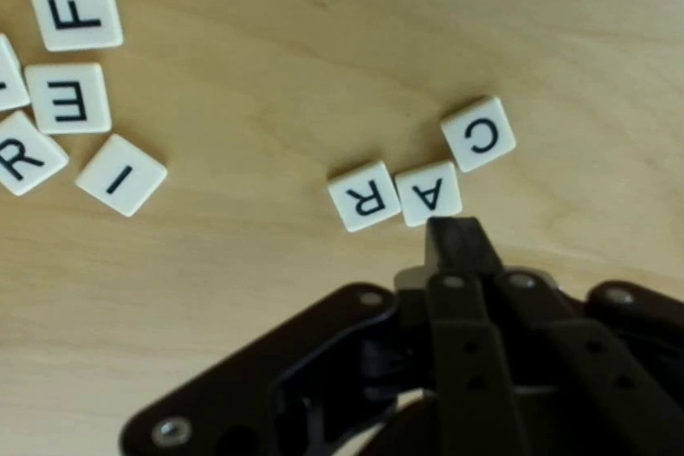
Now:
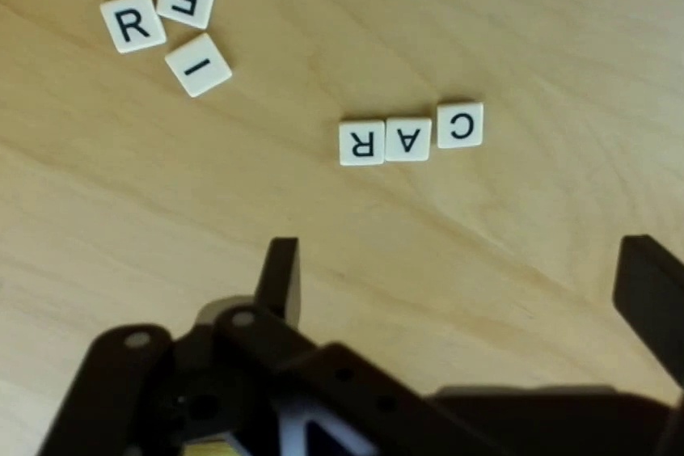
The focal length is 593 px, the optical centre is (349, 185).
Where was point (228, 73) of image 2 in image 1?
[162, 173]
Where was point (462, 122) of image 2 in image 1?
[481, 131]
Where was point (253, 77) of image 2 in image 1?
[196, 165]
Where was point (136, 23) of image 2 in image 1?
[21, 155]
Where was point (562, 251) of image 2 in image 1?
[666, 236]
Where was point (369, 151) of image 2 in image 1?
[377, 204]
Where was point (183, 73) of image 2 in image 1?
[105, 193]
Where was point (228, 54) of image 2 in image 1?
[152, 149]
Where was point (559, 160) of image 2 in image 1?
[627, 129]
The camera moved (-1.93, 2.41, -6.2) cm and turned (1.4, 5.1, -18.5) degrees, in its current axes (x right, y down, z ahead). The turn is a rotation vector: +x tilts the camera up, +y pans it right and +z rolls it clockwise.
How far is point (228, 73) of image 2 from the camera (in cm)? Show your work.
In image 1: (162, 173)
Lens distortion: small
With the camera's turn undone = (162, 173) rotated by (-1.4, -5.1, 18.5) degrees = (115, 118)
Disparity in x = 115 - 228 = -113 px
Pixels from centre = 115 - 349 = -234 px
Depth = (focal length * move right - pixels from centre * move ahead) / disparity = (593 * (-1.93) - (-234) * (-6.2)) / (-113) = (-1144.49 - 1450.8) / (-113) = -2595.29 / (-113) = 23.0 cm
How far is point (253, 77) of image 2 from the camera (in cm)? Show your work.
In image 1: (196, 165)
Lens distortion: small
With the camera's turn undone = (196, 165) rotated by (-1.4, -5.1, 18.5) degrees = (152, 122)
Disparity in x = 152 - 253 = -101 px
Pixels from centre = 152 - 349 = -197 px
Depth = (focal length * move right - pixels from centre * move ahead) / disparity = (593 * (-1.93) - (-197) * (-6.2)) / (-101) = (-1144.49 - 1221.4) / (-101) = -2365.89 / (-101) = 23.4 cm
